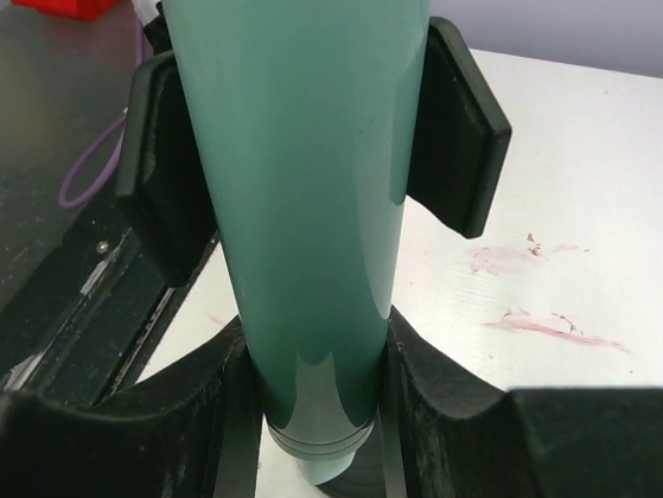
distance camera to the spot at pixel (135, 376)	37 centimetres
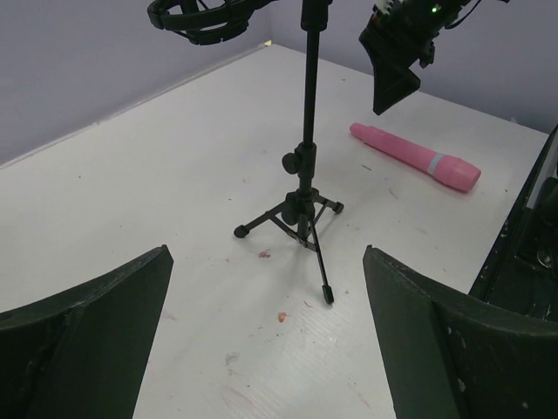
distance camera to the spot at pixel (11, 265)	45 centimetres
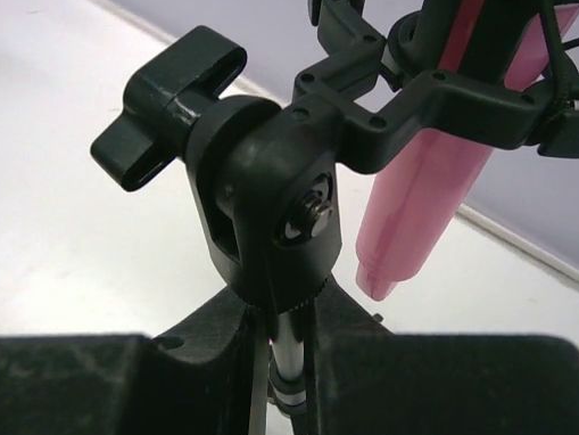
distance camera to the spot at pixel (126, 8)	64 centimetres
